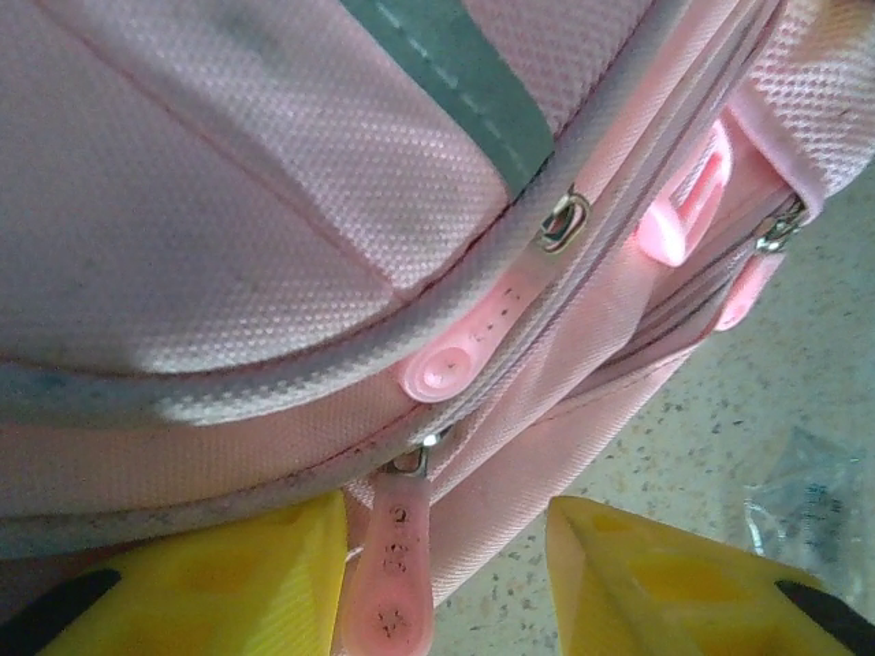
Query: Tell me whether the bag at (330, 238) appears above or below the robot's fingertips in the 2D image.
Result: above
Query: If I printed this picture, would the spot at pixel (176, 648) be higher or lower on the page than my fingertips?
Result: lower
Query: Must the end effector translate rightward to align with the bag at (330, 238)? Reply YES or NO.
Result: NO
